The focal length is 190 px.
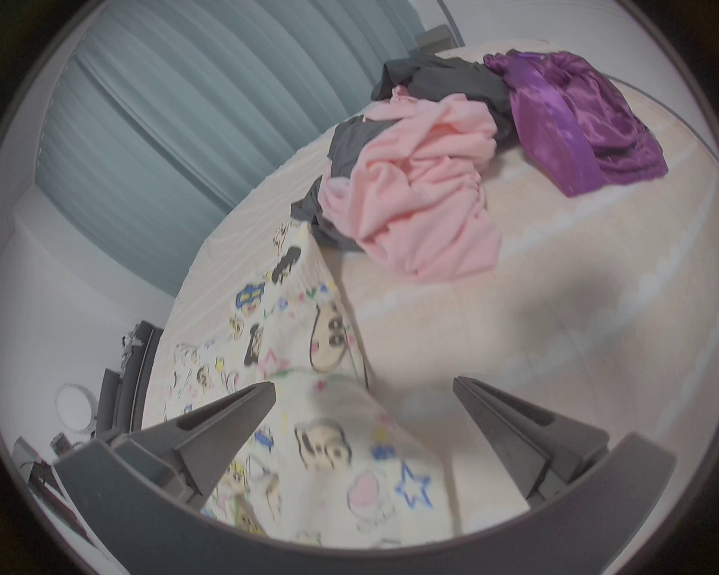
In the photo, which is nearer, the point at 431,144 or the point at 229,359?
the point at 431,144

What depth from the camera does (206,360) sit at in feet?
0.788

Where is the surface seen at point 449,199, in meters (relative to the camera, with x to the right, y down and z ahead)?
(0.059, -0.057, 0.112)

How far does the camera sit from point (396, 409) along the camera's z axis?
4.07 inches

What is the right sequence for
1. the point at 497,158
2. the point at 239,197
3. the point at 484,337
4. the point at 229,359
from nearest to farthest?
the point at 484,337, the point at 497,158, the point at 229,359, the point at 239,197

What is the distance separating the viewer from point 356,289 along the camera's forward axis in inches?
6.63

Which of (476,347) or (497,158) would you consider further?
(497,158)

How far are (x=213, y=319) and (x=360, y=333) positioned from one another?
34.6cm

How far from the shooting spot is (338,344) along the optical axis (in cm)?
12.7

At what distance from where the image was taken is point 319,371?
123 mm

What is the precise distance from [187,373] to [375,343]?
372mm

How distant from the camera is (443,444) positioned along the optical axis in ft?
0.264

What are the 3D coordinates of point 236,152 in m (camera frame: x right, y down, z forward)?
(-0.775, -0.855, 0.944)

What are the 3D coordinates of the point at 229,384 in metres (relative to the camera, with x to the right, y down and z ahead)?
(-0.146, 0.109, 0.180)

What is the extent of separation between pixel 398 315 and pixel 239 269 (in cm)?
36.9

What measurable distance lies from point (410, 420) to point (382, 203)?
0.132 metres

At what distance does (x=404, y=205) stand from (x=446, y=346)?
90 mm

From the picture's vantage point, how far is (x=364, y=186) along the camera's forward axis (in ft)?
0.383

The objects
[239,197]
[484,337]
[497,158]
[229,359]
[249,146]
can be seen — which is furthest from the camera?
[239,197]

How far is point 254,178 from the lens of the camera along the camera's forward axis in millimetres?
1097

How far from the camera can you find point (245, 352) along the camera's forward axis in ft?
0.611

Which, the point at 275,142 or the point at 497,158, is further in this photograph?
the point at 275,142

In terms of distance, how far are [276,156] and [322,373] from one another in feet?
4.439
